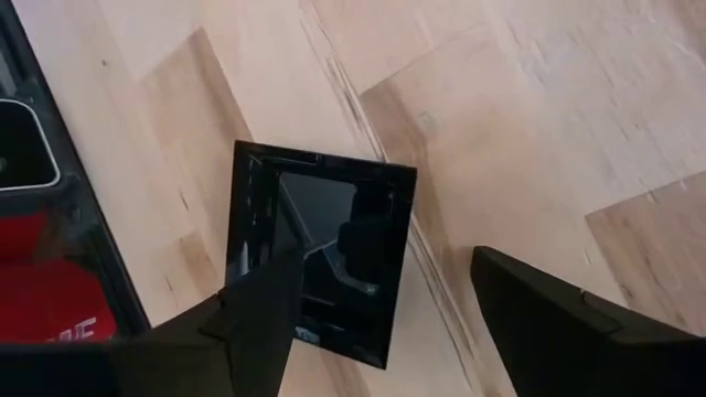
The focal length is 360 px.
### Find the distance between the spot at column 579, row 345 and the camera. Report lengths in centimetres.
6.2 cm

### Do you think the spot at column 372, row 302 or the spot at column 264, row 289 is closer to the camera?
the spot at column 264, row 289

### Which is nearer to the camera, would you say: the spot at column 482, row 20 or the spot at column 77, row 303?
the spot at column 482, row 20

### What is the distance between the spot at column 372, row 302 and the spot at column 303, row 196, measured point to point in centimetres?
4.1 cm

